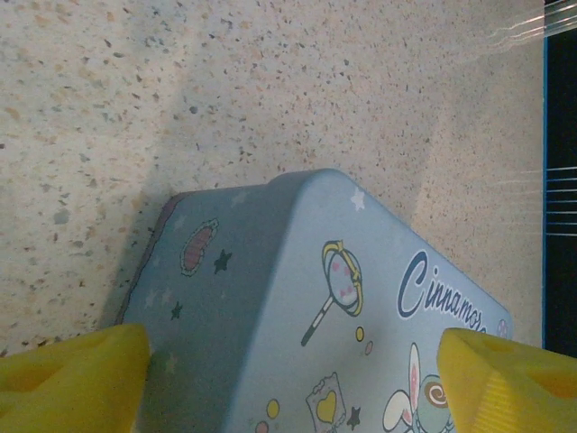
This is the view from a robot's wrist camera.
> I need to know which of the surface at (x=93, y=79) and the surface at (x=332, y=59) is farther from the camera. Tell me briefly.
The surface at (x=332, y=59), by depth.
> I need to know which of the surface at (x=558, y=23) and the surface at (x=545, y=375) is farther from the camera. Tell me briefly.
The surface at (x=558, y=23), by depth.
> I need to know which of the surface at (x=402, y=381) and the surface at (x=306, y=162) is farther from the camera. Tell me briefly.
The surface at (x=306, y=162), by depth.
